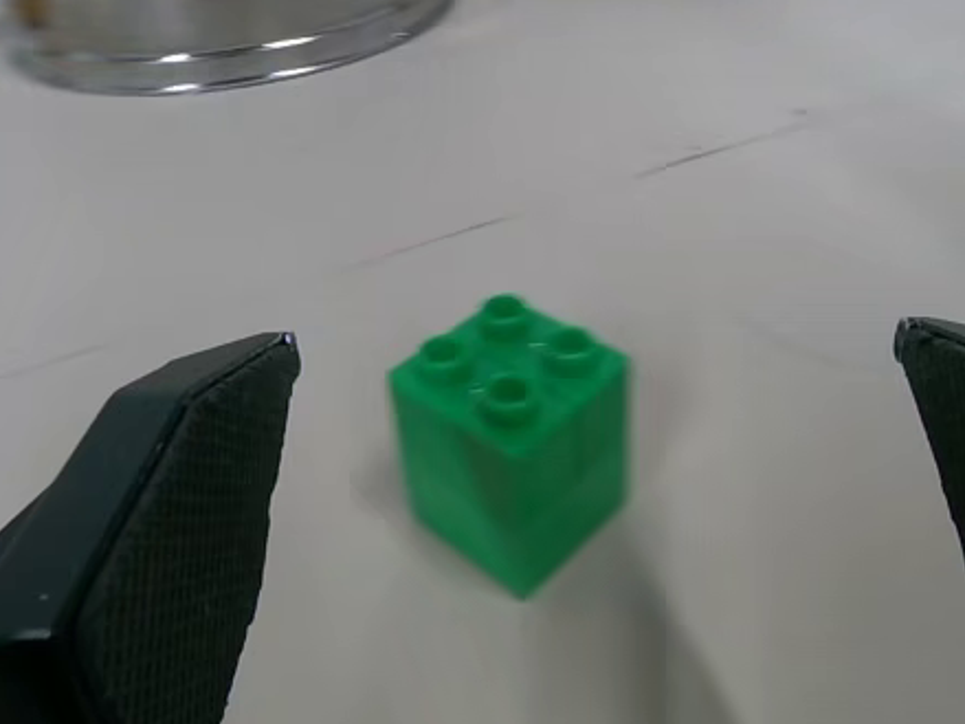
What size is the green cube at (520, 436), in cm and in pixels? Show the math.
True span ~ 4.7 cm
Opposite edges: (426, 342), (605, 521)
Span in the image = sqrt((605 - 426)**2 + (521 - 342)**2) = 253 px
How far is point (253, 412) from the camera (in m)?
0.088
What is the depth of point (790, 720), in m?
0.129
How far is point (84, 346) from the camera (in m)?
0.208
